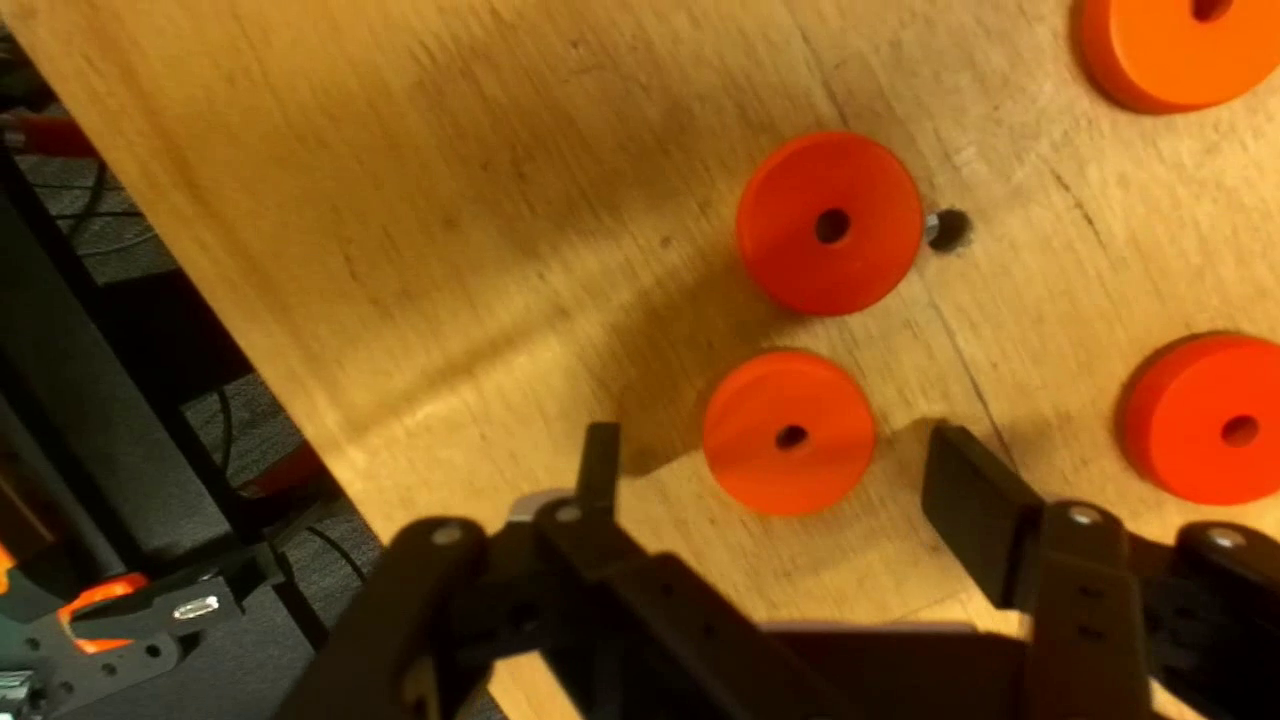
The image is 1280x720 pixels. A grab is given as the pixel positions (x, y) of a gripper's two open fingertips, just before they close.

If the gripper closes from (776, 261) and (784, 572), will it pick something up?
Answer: No

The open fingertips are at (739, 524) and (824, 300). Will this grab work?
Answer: No

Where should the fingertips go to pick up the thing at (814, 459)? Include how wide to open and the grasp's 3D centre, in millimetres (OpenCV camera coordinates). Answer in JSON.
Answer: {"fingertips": [[660, 467], [915, 384]], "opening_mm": 60, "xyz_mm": [32, 14, 166]}

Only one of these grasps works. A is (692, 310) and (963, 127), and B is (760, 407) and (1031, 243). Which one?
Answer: A

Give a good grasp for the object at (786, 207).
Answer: [[660, 198], [988, 251]]

